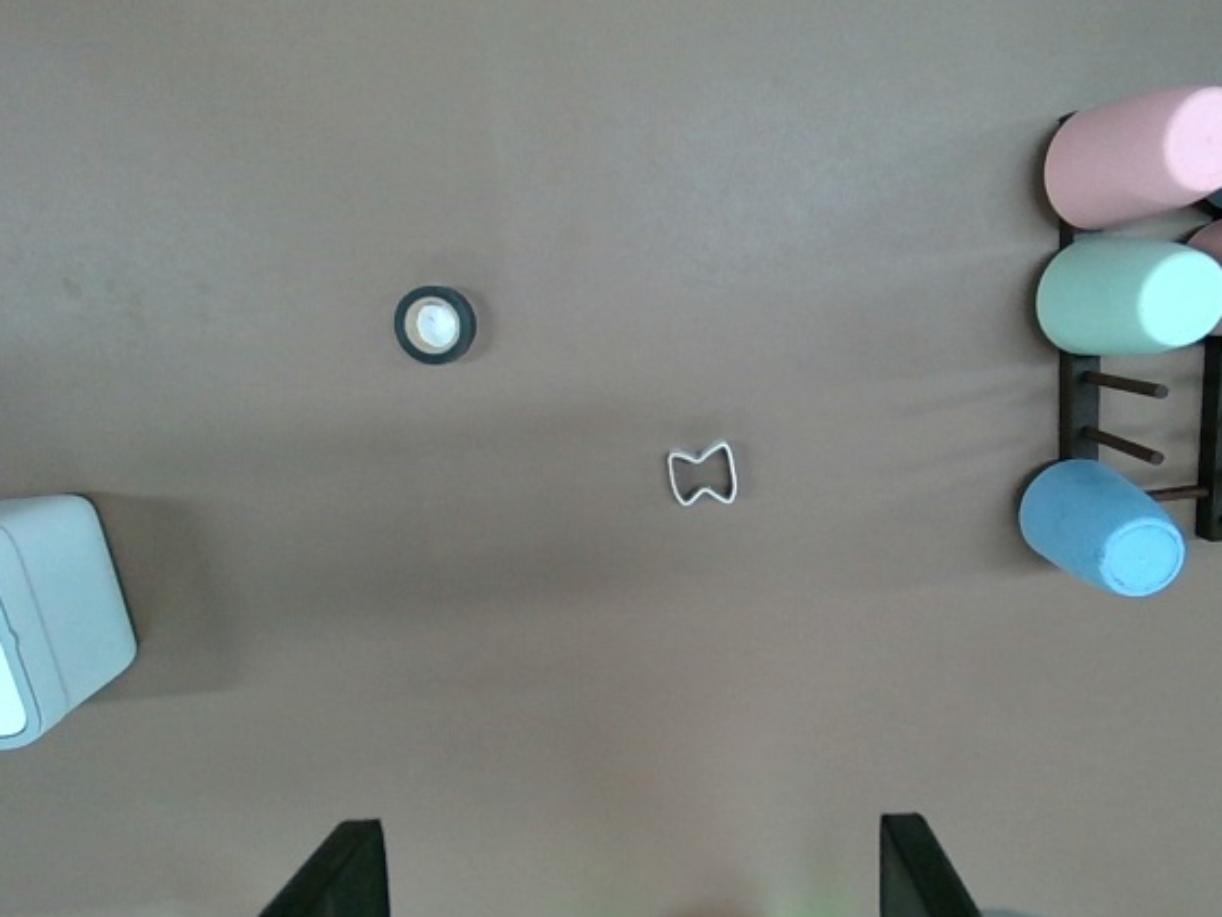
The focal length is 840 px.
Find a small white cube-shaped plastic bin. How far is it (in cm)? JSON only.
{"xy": [61, 627], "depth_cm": 55.5}
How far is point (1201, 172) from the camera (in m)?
0.455
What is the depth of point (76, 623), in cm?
56.9
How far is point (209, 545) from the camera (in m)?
0.634
